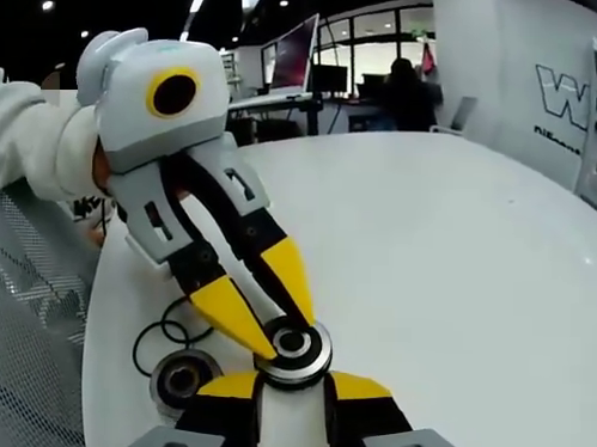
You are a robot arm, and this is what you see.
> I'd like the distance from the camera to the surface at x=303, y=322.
Depth: 4.8in.
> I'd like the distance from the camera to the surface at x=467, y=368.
Depth: 4.4in.
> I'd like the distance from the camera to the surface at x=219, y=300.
Depth: 4.2in.
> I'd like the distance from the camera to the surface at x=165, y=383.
Depth: 3.7in.
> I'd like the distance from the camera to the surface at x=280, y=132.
Depth: 84.6in.
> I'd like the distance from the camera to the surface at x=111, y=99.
Depth: 3.2in.
